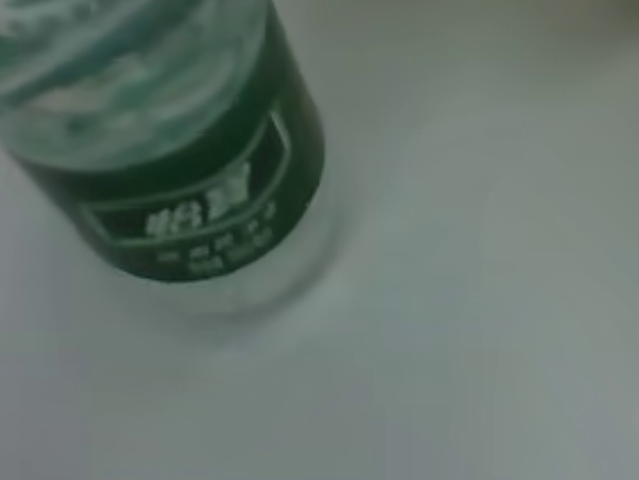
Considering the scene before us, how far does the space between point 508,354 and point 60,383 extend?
104 millimetres

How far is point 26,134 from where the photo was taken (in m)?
0.241

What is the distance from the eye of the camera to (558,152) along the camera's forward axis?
0.328 m

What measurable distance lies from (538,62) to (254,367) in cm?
10.5

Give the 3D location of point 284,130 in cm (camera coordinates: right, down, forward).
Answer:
(-0.7, -2.1, 26.9)

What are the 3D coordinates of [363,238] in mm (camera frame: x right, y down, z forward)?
(11, 0, 326)

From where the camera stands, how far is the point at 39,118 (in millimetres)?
235

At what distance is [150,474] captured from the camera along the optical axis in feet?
1.008

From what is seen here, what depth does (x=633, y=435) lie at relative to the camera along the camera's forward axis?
0.952 feet

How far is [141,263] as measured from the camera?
286mm

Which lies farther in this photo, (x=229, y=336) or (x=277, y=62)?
(x=229, y=336)

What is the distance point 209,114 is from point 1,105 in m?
0.036

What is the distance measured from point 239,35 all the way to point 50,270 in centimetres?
11.6

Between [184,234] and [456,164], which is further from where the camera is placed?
[456,164]

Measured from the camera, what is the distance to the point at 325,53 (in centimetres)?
35.8

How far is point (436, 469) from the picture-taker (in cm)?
29.5

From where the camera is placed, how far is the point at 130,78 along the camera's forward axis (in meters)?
0.231

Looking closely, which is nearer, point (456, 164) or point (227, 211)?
point (227, 211)

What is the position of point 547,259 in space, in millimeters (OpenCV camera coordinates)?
(53, 4, 315)

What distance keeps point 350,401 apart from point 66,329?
2.82 inches
